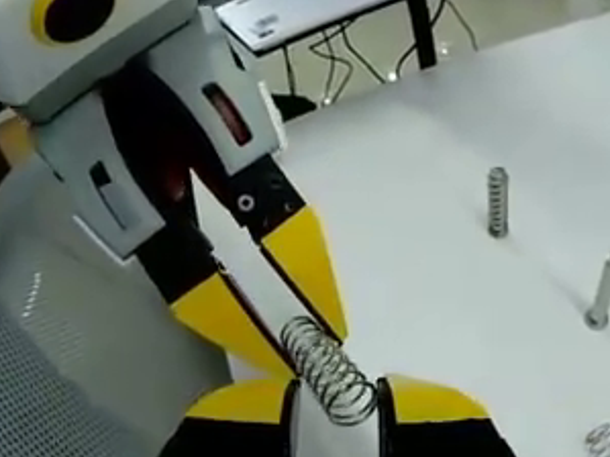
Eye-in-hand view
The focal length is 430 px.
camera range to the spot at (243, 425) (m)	0.086
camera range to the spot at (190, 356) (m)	0.335
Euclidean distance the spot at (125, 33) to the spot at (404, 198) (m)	0.299
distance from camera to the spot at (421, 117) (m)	0.484
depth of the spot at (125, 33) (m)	0.120
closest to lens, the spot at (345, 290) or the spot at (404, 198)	spot at (345, 290)
